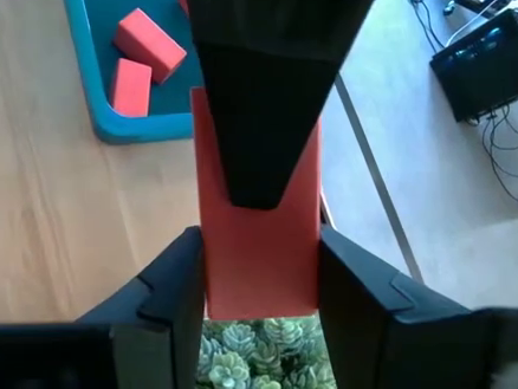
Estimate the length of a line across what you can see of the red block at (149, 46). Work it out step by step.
Real size ≈ 6.2 cm
Opposite edges: (121, 21), (174, 70)
Apparent size = √((174 − 121)² + (70 − 21)²) = 72 px
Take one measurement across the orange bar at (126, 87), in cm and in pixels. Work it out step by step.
Real size ≈ 3.1 cm
Opposite edges: (113, 86), (149, 89)
Apparent size = √((149 − 113)² + (89 − 86)²) = 36 px
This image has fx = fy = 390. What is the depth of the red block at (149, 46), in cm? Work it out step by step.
Depth = focal length × real size ÷ apparent size = 390 × 6.2 ÷ 72 = 33.6 cm
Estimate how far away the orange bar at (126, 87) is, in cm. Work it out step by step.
Depth = focal length × real size ÷ apparent size = 390 × 3.1 ÷ 36 = 33.6 cm
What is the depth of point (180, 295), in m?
0.070
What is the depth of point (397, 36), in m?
2.453
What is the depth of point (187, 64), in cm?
40.2
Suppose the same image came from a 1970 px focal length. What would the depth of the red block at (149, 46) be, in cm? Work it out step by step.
Depth = focal length × real size ÷ apparent size = 1970 × 6.2 ÷ 72 = 169.6 cm
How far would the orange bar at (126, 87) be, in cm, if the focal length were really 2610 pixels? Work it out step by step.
Depth = focal length × real size ÷ apparent size = 2610 × 3.1 ÷ 36 = 224.8 cm
